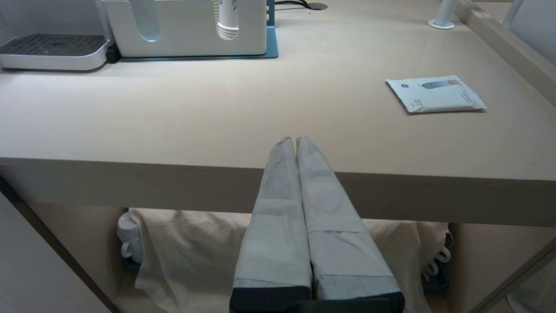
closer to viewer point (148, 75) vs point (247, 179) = point (247, 179)
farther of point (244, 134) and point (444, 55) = point (444, 55)
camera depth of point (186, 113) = 467 mm
